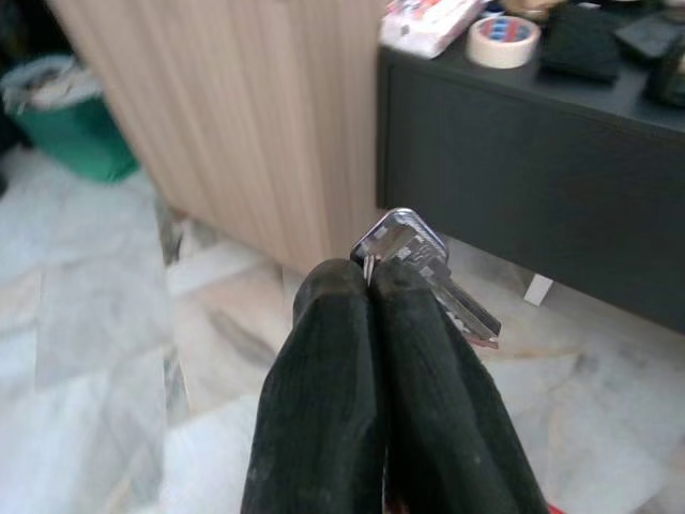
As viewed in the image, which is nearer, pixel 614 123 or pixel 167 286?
pixel 614 123

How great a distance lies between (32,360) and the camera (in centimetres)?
100.3

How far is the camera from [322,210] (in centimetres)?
76.0

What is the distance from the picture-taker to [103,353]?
100.2 cm

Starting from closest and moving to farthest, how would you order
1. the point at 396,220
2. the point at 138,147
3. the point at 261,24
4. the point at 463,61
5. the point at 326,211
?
the point at 396,220 < the point at 261,24 < the point at 463,61 < the point at 326,211 < the point at 138,147

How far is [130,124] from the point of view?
95.0 centimetres

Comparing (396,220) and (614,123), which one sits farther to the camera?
(614,123)

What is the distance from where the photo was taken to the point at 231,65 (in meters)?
0.618

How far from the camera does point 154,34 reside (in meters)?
0.671

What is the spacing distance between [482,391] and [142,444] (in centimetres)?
98.9

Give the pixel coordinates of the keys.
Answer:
(428, 268)

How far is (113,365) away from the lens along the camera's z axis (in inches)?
38.65

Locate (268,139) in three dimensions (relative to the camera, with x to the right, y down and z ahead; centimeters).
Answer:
(-11.6, -18.3, 69.9)

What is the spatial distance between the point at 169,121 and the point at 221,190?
0.167 m

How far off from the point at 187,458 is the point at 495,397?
36.98 inches

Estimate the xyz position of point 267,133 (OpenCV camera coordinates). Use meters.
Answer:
(-0.116, -0.191, 0.689)

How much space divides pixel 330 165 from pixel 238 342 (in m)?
0.504

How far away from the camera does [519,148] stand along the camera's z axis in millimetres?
648
